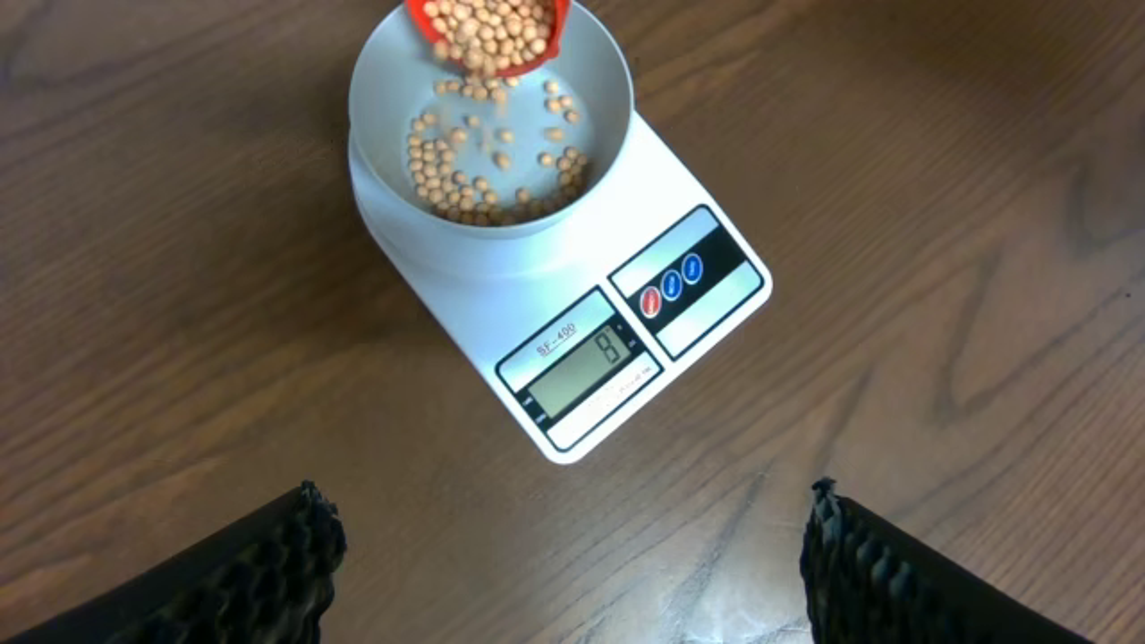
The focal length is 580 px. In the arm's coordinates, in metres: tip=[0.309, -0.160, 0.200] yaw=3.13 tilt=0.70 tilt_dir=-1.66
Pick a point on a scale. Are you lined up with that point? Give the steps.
Scale: at (585, 297)
Where the gripper would land if lowered vertically: (549, 484)
Offset right in the image ≈ 0.016 m
Offset up in the image ≈ 0.092 m
Image right, in the arm's axes = (cos(yaw), sin(yaw)) = (cos(3.13), sin(3.13)) = (-1.000, 0.012)
Image up, in the arm's axes = (-sin(yaw), cos(yaw)) = (-0.012, -1.000)
Move = offset right * image right + offset up * image up = 0.016 * (-1.000, 0.012) + 0.092 * (-0.012, -1.000) = (-0.017, -0.092) m
Goal = tip + move = (0.309, -0.160) + (-0.017, -0.092) = (0.292, -0.252) m
Length of the move = sqrt((-0.017)^2 + (-0.092)^2) = 0.094 m
Lined up (within 0.02 m)? 0.094 >= 0.02, so no
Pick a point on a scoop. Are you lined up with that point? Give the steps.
Scoop: at (555, 38)
Where the gripper would land if lowered vertically: (549, 484)
Offset right in the image ≈ -0.003 m
Offset up in the image ≈ 0.184 m
Image right, in the arm's axes = (cos(yaw), sin(yaw)) = (cos(3.13), sin(3.13)) = (-1.000, 0.012)
Image up, in the arm's axes = (-sin(yaw), cos(yaw)) = (-0.012, -1.000)
Move = offset right * image right + offset up * image up = -0.003 * (-1.000, 0.012) + 0.184 * (-0.012, -1.000) = (0.001, -0.184) m
Goal = tip + move = (0.309, -0.160) + (0.001, -0.184) = (0.310, -0.344) m
Length of the move = sqrt(0.001^2 + (-0.184)^2) = 0.184 m
Lined up (within 0.02 m)? 0.184 >= 0.02, so no
